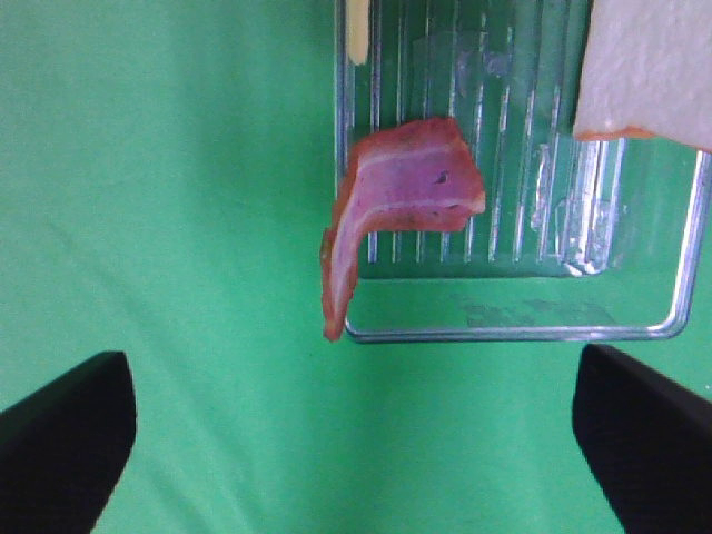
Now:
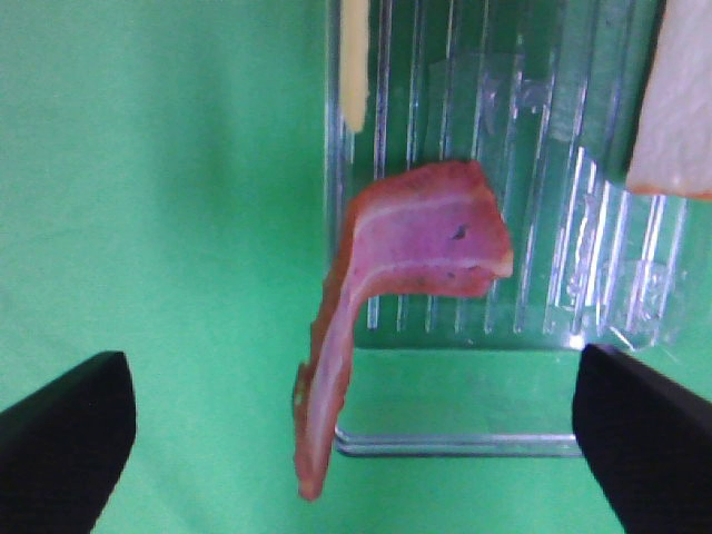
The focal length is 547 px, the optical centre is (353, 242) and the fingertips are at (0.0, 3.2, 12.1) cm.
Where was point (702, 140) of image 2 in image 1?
[624, 88]
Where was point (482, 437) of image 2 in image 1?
[463, 330]
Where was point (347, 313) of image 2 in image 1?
[353, 231]
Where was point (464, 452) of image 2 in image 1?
[449, 338]
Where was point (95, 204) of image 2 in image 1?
[143, 160]
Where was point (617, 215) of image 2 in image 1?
[569, 161]
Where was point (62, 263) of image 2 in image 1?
[116, 210]
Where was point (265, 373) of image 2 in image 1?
[284, 302]
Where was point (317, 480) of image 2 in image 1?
[338, 324]
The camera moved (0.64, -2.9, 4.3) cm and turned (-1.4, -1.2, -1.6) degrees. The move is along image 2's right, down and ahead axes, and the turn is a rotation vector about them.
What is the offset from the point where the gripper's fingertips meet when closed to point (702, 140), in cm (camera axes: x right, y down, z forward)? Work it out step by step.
Match in image 1: (624, 88)
Lens distortion: small
With the camera's turn undone = (624, 88) rotated by (1.4, 1.2, 1.6) degrees = (645, 80)
Parallax in y = 80 − 140 = -60 px
Pixels from centre = 80 − 242 = -162 px
Depth = (focal length × move down − pixels from centre × move ahead) / parallax = (547 × (-2.9) − (-162) × 4.3) / (-60) = (-1586.3 − (-696.6)) / (-60) = -889.7 / (-60) = 14.8 cm
Right of the camera = (x − centre x) × depth / focal length = (702 − 353) × 14.8 / 547 = 9.4 cm
Down from the camera = (y − centre y) × depth / focal length = (140 − 242) × 14.8 / 547 = -2.8 cm
Offset = (right, down, depth) − fingertips = (9.4, -2.8, 14.8) − (0.0, 3.2, 12.1) = (9.4, -6.0, 2.7) cm
Between the fingers? no
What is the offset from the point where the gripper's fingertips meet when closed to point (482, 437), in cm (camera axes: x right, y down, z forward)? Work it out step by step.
Match in image 1: (463, 330)
Lens distortion: small
With the camera's turn undone = (463, 330) rotated by (1.4, 1.2, 1.6) degrees = (472, 320)
Parallax in y = 320 − 437 = -117 px
Pixels from centre = 320 − 242 = 78 px
Depth = (focal length × move down − pixels from centre × move ahead) / parallax = (547 × (-2.9) − 78 × 4.3) / (-117) = (-1586.3 − 335.4) / (-117) = -1921.7 / (-117) = 16.4 cm
Right of the camera = (x − centre x) × depth / focal length = (482 − 353) × 16.4 / 547 = 3.9 cm
Down from the camera = (y − centre y) × depth / focal length = (437 − 242) × 16.4 / 547 = 5.8 cm
Offset = (right, down, depth) − fingertips = (3.9, 5.8, 16.4) − (0.0, 3.2, 12.1) = (3.9, 2.6, 4.3) cm
Between the fingers? no
